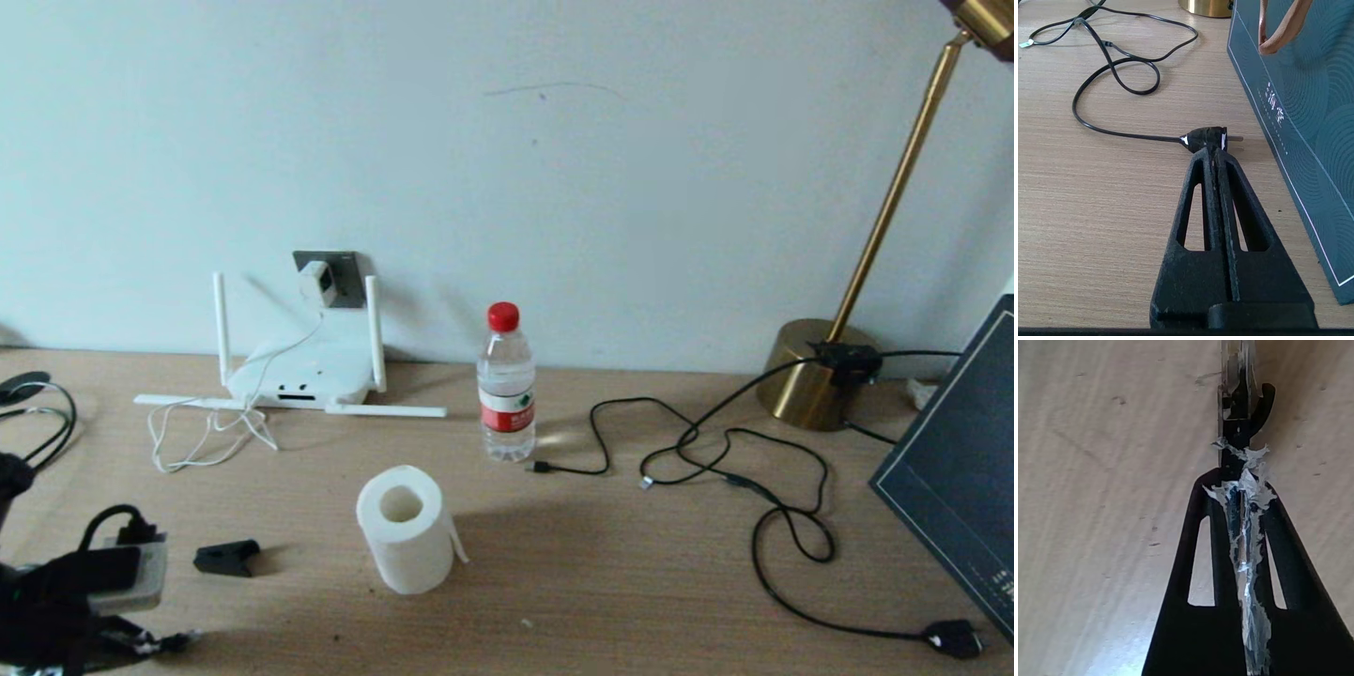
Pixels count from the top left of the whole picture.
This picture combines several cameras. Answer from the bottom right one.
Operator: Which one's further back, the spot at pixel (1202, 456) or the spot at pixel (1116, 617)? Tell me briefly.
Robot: The spot at pixel (1116, 617) is more distant.
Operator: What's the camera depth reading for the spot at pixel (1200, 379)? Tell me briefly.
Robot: Close to 12.6cm.
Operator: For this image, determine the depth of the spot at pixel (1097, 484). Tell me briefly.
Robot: The camera is 14.9cm from the spot at pixel (1097, 484).
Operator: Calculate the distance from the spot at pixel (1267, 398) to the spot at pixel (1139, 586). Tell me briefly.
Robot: About 9.2cm apart.
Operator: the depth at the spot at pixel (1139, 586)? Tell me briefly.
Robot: Around 16.8cm.
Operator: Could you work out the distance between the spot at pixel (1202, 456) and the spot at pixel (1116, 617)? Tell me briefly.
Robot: Close to 8.5cm.
